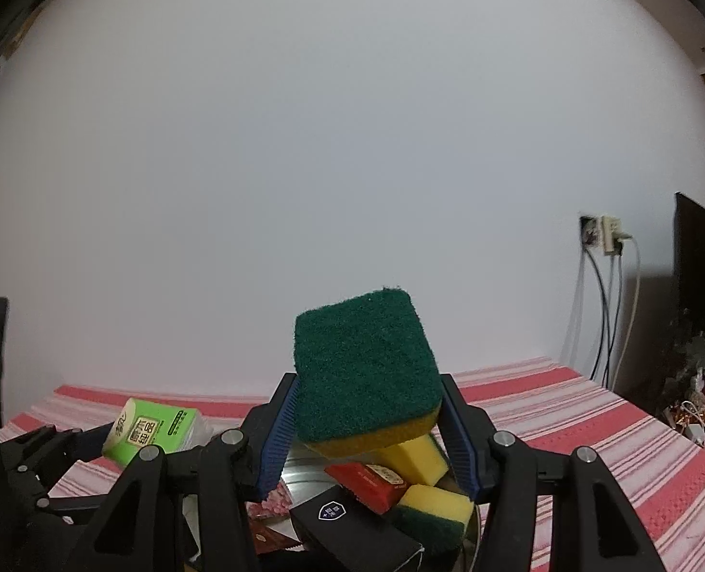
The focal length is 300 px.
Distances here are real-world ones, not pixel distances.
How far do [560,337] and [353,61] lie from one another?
61.5 centimetres

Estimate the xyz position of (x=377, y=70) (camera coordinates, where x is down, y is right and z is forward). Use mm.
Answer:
(-340, 35, 378)

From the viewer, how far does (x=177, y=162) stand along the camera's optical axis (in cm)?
38.4

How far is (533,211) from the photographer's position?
429 millimetres

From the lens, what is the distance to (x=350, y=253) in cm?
42.6

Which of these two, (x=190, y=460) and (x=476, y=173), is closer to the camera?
(x=190, y=460)

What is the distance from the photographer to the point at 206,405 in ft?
1.296

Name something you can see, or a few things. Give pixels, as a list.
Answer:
- black box [357,535]
- red packet [367,480]

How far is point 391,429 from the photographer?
95 mm

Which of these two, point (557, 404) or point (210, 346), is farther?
point (210, 346)

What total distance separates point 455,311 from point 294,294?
24.8 centimetres

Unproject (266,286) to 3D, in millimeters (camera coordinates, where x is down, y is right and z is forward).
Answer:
(0, -127, 428)

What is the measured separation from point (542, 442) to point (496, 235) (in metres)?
0.316

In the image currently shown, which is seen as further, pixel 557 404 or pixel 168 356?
pixel 168 356

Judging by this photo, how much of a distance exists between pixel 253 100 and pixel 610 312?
0.801 meters

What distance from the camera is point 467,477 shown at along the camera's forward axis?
0.212ft

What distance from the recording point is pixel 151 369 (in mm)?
444

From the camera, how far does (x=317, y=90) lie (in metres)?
0.380
